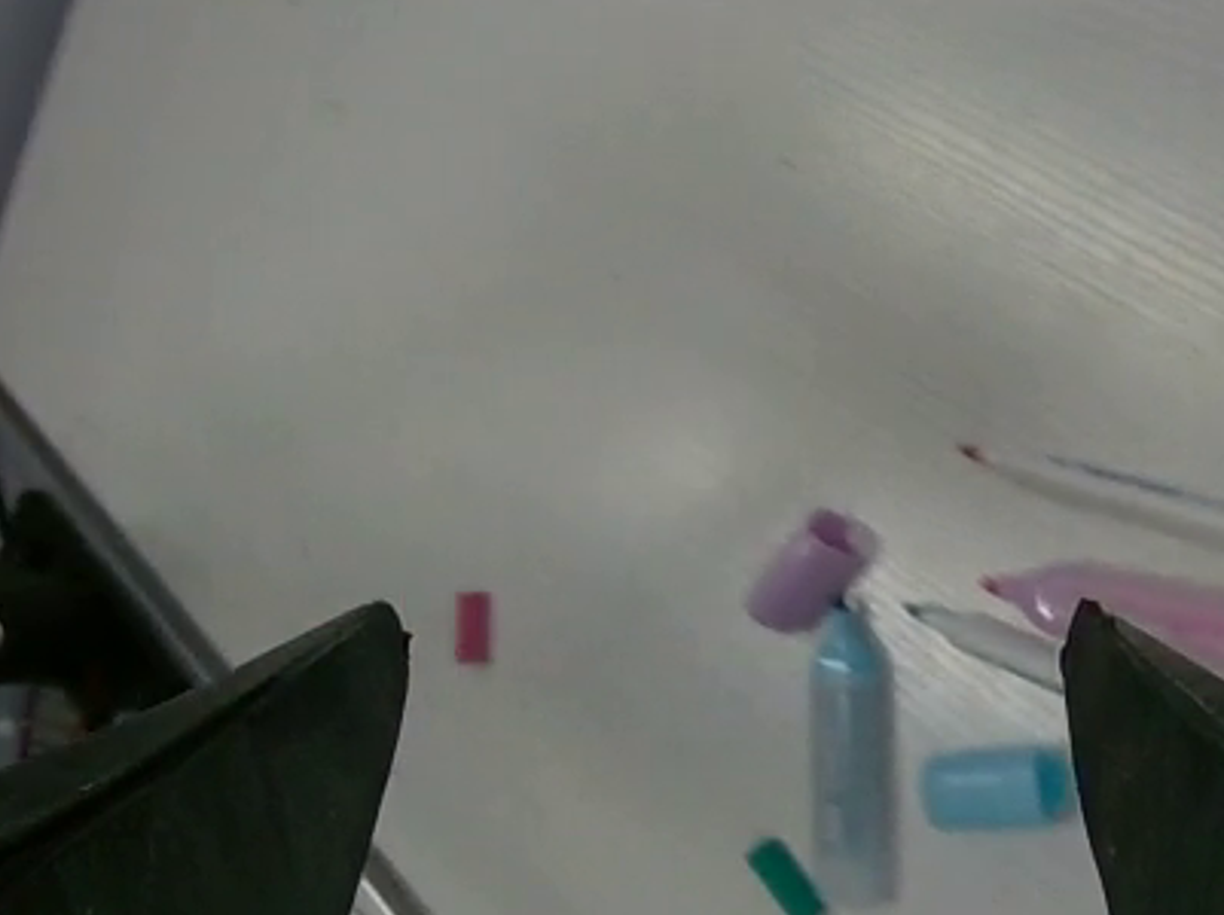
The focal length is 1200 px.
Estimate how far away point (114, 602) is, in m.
0.66
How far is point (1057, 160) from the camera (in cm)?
38.4
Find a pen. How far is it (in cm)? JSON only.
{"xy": [987, 638], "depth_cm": 38.6}
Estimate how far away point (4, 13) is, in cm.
75.1
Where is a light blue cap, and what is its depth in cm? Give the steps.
Pixel: (975, 785)
Edges: (996, 748), (996, 828)
Apparent size = 828 − 748 = 80 px
True size ≈ 2.4 cm
Depth = focal length × true size ÷ apparent size = 1200 × 2.4 ÷ 80 = 36.0 cm
